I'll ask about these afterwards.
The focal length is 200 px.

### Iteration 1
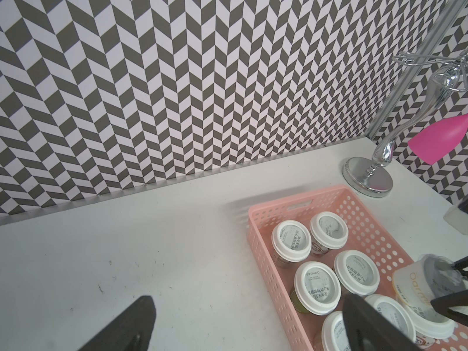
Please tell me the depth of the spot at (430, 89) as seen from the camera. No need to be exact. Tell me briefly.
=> Its depth is about 44 centimetres.

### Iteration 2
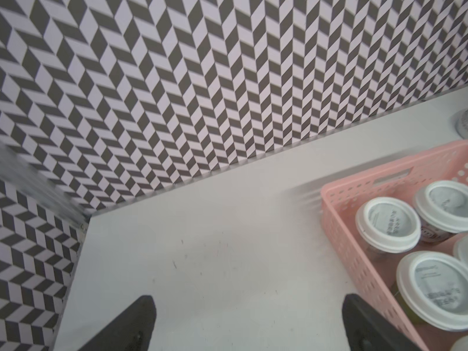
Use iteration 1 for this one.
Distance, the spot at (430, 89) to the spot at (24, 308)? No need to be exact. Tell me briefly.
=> Close to 87 centimetres.
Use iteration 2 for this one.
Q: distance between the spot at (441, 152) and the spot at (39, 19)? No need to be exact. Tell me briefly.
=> About 61 centimetres, straight-line.
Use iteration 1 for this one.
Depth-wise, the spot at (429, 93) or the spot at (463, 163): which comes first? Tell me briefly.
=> The nearer one is the spot at (429, 93).
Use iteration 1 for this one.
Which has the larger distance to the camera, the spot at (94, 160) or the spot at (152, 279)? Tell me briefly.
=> The spot at (94, 160), it's more distant.
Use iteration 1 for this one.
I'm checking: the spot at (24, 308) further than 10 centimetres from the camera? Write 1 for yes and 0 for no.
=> 1
